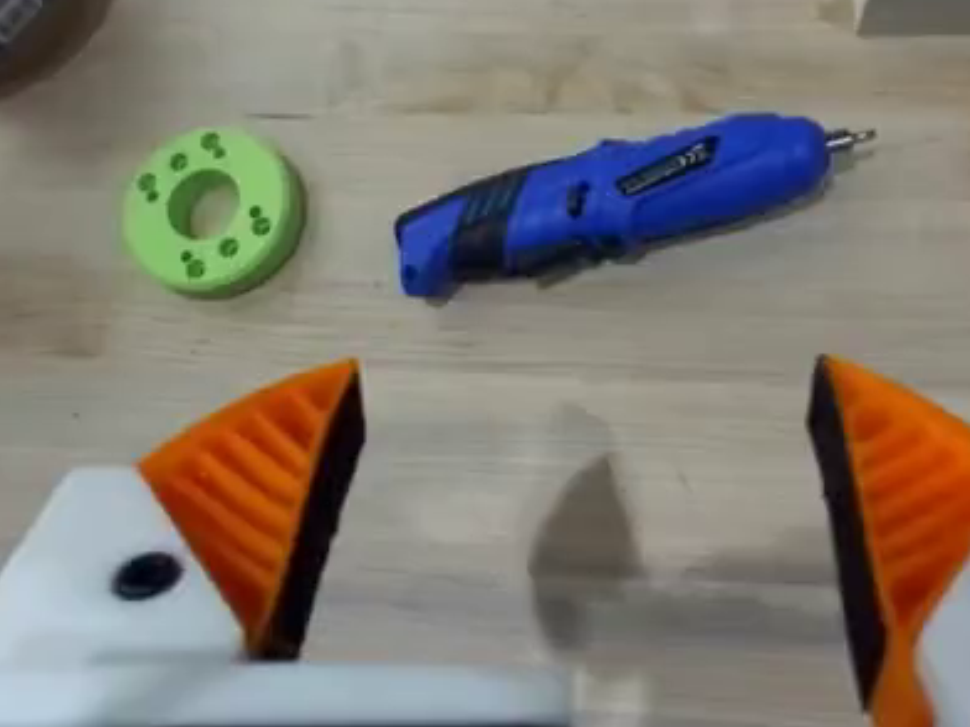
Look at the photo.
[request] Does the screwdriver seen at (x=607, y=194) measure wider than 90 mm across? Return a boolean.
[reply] false
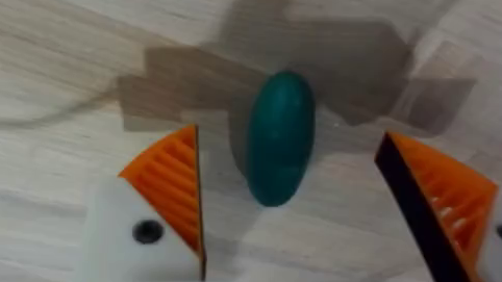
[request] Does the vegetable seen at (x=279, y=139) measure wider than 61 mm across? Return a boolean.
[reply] false
